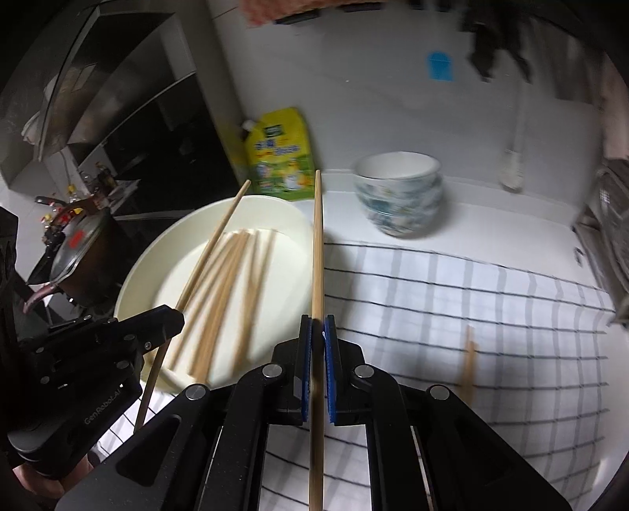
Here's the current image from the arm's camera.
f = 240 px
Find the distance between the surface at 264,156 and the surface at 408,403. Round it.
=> The actual distance between the surface at 264,156 and the surface at 408,403 is close to 18 inches.
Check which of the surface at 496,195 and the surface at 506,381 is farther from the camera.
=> Out of the surface at 496,195 and the surface at 506,381, the one further from the camera is the surface at 496,195.
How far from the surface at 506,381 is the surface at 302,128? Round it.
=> Straight-line distance, the surface at 302,128 to the surface at 506,381: 18 inches.
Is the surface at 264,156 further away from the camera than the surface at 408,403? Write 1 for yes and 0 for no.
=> 1
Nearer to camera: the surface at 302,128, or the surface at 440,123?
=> Checking the surface at 302,128 against the surface at 440,123, the one with less depth is the surface at 440,123.
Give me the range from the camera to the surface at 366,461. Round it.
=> From the look of it, the surface at 366,461 is 7 inches from the camera.
